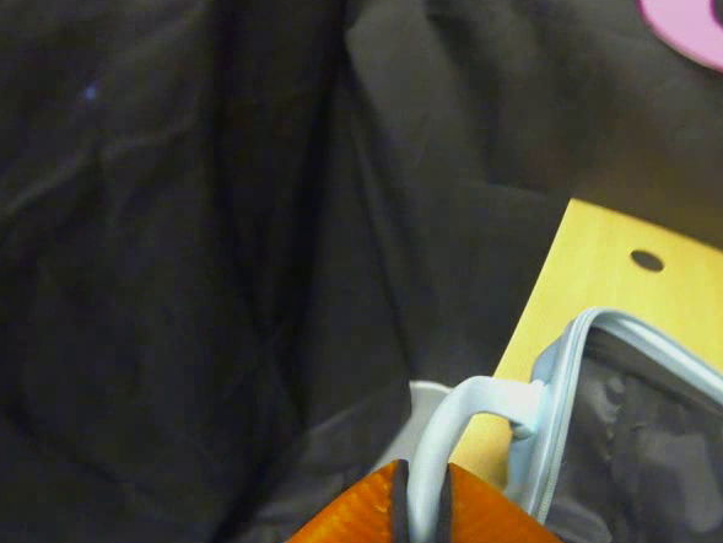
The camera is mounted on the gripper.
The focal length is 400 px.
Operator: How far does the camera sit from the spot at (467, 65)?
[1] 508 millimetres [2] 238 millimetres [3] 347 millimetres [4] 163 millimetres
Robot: 1
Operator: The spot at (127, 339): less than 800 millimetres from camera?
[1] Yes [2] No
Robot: 1
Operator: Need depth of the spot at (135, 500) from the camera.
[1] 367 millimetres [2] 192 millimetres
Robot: 1
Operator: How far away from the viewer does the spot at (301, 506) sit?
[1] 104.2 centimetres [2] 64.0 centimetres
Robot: 2
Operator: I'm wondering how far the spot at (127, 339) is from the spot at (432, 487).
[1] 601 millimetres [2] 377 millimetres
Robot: 2
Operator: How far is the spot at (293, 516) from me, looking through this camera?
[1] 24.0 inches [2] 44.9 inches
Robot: 1
